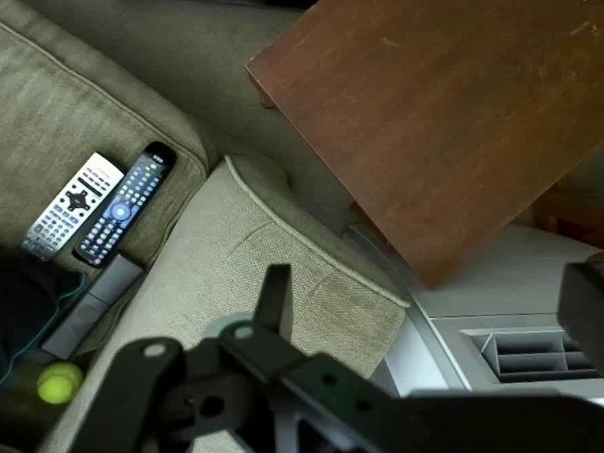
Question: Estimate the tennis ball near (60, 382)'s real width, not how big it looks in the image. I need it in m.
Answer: 0.059 m

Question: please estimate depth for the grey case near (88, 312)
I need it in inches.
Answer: 30.5 in

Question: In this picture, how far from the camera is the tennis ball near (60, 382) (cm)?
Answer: 75.5 cm

